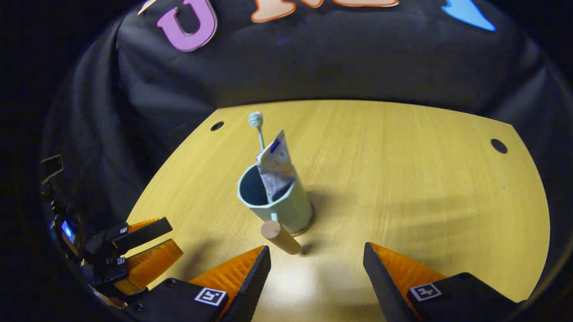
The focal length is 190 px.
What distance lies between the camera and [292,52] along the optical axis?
0.426 meters

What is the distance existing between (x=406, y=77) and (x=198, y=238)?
0.665 metres

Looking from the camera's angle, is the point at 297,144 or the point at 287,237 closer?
the point at 287,237

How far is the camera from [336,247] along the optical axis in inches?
9.52

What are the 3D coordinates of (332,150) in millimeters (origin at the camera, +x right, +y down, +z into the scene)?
(99, -25, 386)

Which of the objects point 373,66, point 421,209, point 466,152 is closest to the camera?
point 421,209

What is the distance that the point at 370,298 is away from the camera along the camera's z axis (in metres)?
0.163

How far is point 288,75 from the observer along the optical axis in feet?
1.608

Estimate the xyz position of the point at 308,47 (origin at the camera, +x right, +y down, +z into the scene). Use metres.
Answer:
(0.042, -0.340, 0.398)

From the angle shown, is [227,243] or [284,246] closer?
[284,246]

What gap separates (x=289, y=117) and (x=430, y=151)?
0.390m

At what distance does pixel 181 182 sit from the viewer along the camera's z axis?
50.2cm

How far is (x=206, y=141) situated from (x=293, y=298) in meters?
0.594

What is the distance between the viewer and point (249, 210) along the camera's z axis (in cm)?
34.9

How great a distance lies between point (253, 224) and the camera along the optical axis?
32.3cm

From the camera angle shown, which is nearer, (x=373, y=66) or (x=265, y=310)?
(x=265, y=310)

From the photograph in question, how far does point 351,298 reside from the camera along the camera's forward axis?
17.4 centimetres

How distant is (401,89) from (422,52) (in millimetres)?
142

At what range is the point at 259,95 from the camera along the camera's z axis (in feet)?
1.935

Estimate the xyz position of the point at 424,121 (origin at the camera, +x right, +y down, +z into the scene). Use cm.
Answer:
(33.6, -12.1, 35.5)

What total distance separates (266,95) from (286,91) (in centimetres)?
7.8

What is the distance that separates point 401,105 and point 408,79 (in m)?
0.095

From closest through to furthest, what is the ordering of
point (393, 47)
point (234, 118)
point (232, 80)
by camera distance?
point (393, 47)
point (232, 80)
point (234, 118)
